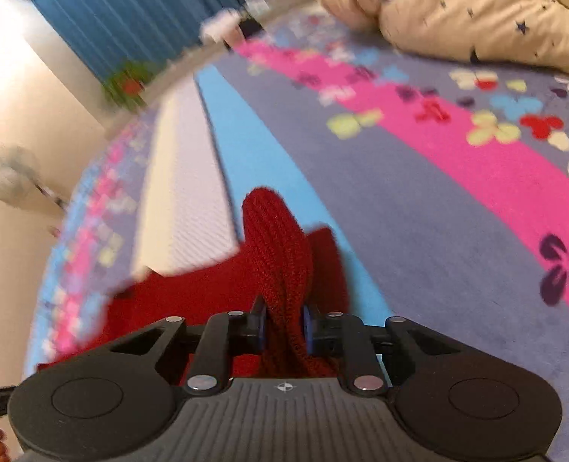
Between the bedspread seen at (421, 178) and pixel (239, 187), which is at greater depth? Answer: pixel (239, 187)
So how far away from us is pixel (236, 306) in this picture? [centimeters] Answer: about 22.2 centimeters
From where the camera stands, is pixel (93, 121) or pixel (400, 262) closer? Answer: pixel (400, 262)
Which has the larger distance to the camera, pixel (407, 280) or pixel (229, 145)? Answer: pixel (229, 145)
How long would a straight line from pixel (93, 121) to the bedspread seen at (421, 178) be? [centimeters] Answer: about 199.7 centimeters
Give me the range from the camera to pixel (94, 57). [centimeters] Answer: about 159.8 centimeters
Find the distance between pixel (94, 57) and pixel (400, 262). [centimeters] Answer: about 260.2 centimeters
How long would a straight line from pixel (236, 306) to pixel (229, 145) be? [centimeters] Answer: about 36.2 centimeters
